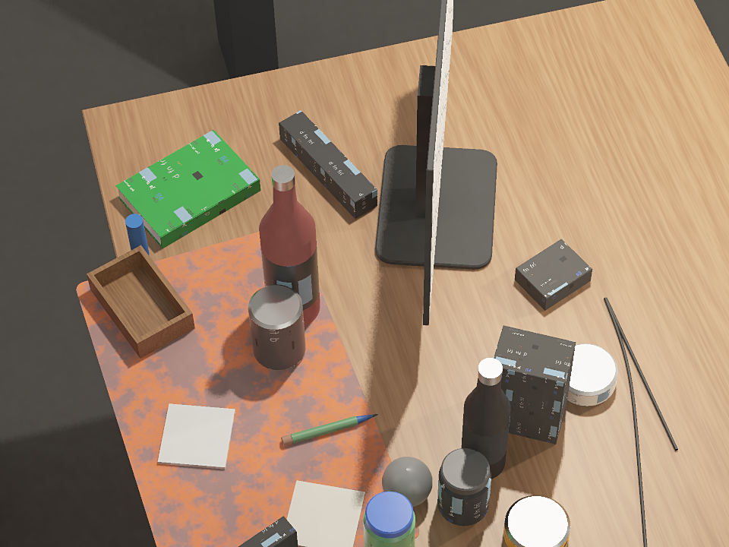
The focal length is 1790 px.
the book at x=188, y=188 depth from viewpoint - 2.65 m
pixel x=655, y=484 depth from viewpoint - 2.38 m
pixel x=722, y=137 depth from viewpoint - 2.73 m
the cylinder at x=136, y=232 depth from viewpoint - 2.55 m
